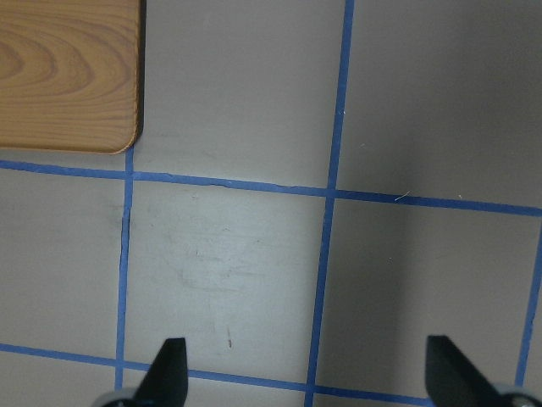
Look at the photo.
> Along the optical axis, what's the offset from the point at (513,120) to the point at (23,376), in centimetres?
~7.8 centimeters.
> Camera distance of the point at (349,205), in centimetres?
~45.1 centimeters.
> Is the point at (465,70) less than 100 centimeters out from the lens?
Yes.
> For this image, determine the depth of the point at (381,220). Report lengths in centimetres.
~45.0 centimeters.
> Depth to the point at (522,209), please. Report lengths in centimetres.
~43.6 centimeters.
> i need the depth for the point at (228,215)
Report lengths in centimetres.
~46.3 centimeters.
